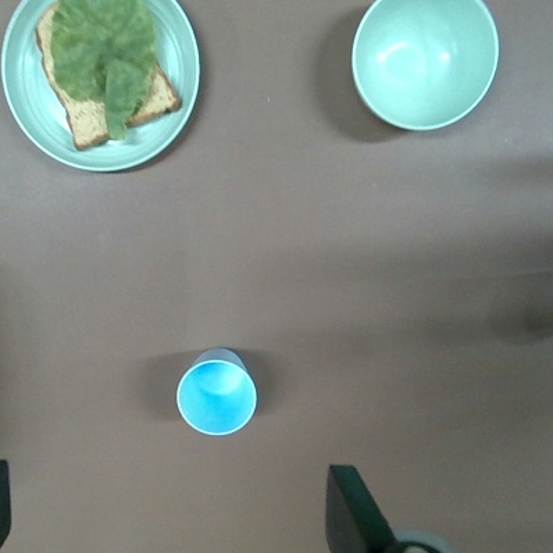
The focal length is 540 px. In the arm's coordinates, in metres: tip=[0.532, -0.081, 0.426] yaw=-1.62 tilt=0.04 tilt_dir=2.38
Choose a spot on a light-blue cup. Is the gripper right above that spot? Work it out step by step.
Light-blue cup: at (216, 392)
Spot straight below the gripper: (204, 301)
Error right in the picture ≈ 0.011 m
Error up in the picture ≈ -0.099 m
Picture right, in the arm's axes = (cos(yaw), sin(yaw)) = (cos(-1.62), sin(-1.62)) = (-0.049, -0.999)
Picture up, in the arm's axes = (-sin(yaw), cos(yaw)) = (0.999, -0.049)
Move = error right · picture right + error up · picture up = 0.011 · (-0.049, -0.999) + (-0.099) · (0.999, -0.049) = (-0.099, -0.006) m
Target = tip + move = (0.532, -0.081) + (-0.099, -0.006) = (0.433, -0.087) m
Distance to move = √((-0.099)² + (-0.006)²) = 0.099 m
Lined up (within 0.02 m)? 0.099 ≥ 0.02, so no
